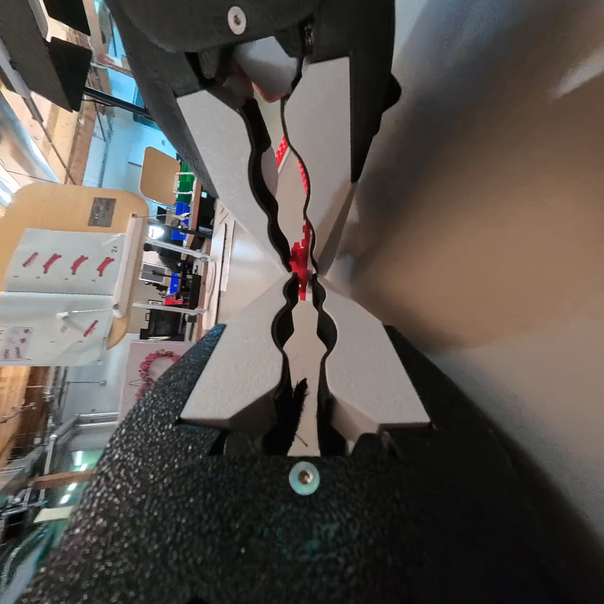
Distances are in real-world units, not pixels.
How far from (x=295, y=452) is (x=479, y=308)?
157mm

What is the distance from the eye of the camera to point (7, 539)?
4442 millimetres

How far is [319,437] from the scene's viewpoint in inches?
6.30

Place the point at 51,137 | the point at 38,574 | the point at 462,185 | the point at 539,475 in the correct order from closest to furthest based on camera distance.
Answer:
the point at 38,574, the point at 539,475, the point at 462,185, the point at 51,137

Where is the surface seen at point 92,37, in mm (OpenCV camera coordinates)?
(-3825, -4824, 4629)

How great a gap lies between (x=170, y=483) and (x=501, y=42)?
0.17 m

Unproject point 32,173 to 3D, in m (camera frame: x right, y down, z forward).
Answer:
(-3.769, -1.800, 3.549)

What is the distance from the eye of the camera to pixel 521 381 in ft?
0.25

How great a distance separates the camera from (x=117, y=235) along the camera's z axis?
0.49 m

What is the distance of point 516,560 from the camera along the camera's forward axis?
0.04 m

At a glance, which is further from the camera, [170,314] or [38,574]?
[170,314]

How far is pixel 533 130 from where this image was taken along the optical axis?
0.08 metres

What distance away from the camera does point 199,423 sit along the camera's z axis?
2.48 inches

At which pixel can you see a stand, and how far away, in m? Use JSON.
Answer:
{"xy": [62, 261], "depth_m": 0.458}

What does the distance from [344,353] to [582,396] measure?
0.06 m

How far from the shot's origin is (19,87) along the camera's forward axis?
0.50 meters

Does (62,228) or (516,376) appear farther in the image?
(62,228)

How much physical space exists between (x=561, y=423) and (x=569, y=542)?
29 millimetres
